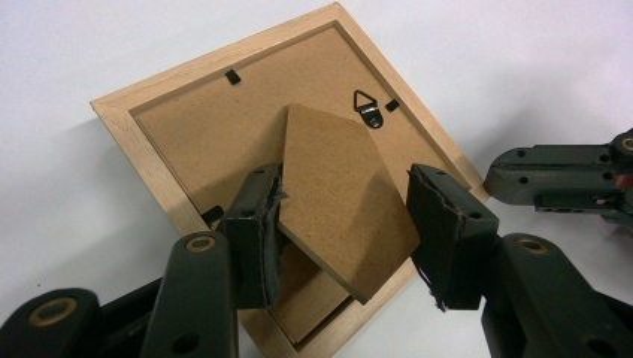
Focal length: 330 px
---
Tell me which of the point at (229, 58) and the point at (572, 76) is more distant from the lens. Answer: the point at (572, 76)
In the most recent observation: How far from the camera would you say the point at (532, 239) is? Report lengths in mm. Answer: around 67 millimeters
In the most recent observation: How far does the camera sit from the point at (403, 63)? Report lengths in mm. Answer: around 202 millimeters
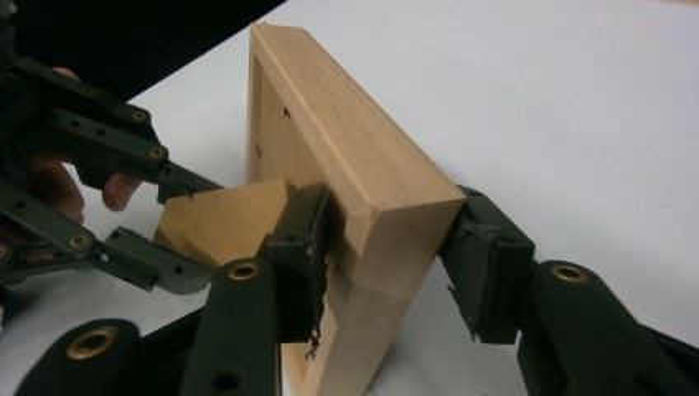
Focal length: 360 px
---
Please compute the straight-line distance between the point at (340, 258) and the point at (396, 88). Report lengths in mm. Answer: around 224 millimeters
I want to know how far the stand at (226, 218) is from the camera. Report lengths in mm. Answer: around 155 millimeters
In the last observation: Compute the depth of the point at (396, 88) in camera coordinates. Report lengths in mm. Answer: around 284 millimeters
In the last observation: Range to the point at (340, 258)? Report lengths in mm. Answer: around 89 millimeters
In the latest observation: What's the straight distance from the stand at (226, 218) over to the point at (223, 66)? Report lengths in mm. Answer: around 308 millimeters
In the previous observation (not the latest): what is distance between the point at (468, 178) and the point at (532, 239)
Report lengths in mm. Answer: around 78 millimeters
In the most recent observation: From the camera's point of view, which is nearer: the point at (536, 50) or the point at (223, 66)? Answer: the point at (536, 50)
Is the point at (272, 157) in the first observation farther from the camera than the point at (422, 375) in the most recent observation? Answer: no
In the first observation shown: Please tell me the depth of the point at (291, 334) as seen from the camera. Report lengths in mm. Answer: around 99 millimeters
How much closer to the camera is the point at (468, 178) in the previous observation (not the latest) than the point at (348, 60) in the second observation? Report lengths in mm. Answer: 190 millimeters
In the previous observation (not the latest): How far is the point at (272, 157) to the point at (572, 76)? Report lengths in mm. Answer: around 257 millimeters
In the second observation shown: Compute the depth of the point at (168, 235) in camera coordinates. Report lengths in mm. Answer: around 162 millimeters
